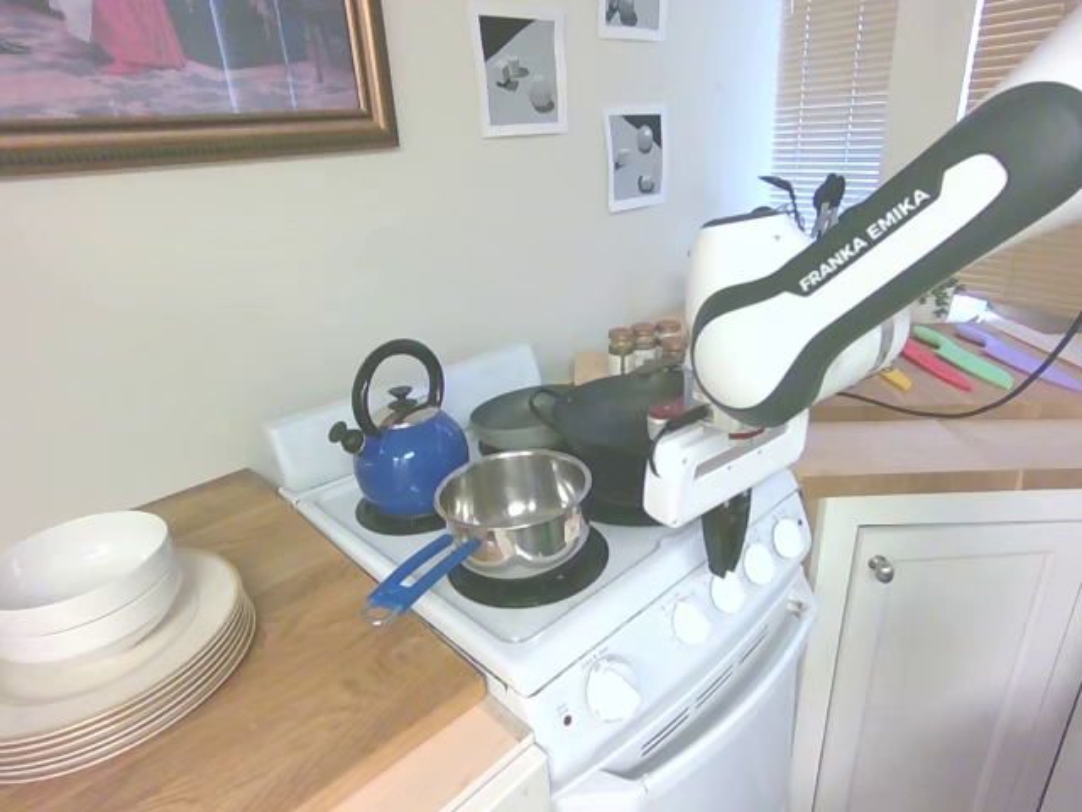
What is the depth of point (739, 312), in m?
0.432
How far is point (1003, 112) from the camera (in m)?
0.320
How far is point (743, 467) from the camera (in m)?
0.618
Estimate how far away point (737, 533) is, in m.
0.656
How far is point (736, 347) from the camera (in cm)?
43.3
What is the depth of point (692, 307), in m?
0.564
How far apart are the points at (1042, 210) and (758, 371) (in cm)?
16.4
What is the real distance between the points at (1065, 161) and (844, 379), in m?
0.180
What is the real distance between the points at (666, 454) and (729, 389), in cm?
13.1
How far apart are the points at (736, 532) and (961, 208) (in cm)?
38.9
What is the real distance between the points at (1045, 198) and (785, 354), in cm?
14.8
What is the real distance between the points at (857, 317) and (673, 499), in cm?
23.7
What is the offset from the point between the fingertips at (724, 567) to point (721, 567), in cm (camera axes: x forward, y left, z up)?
-1.4, 0.7, 0.3
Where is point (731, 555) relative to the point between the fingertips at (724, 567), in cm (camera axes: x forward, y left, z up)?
-1.9, -0.2, 1.6
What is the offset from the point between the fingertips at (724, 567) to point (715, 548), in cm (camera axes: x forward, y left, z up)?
-2.1, 1.4, 2.4
